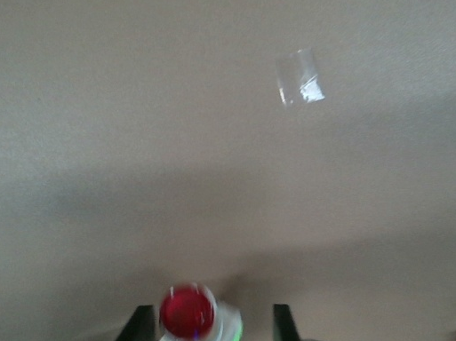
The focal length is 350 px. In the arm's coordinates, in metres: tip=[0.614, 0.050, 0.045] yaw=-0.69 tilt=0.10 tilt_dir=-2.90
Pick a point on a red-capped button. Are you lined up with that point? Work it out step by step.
Red-capped button: at (188, 314)
Going straight down, the gripper lands at: (215, 314)
Offset right in the image ≈ -0.013 m
Offset up in the image ≈ 0.003 m
Image right, in the arm's axes = (cos(yaw), sin(yaw)) = (cos(-0.69), sin(-0.69)) = (0.771, -0.637)
Image up, in the arm's axes = (-sin(yaw), cos(yaw)) = (0.637, 0.771)
Move = offset right × image right + offset up × image up = -0.013 × (0.771, -0.637) + 0.003 × (0.637, 0.771) = (-0.008, 0.011) m
Goal = tip + move = (0.614, 0.050) + (-0.008, 0.011) = (0.606, 0.061) m
Length of the move = √((-0.008)² + 0.011²) = 0.014 m
Lined up (within 0.02 m)? 0.014 < 0.02, so yes
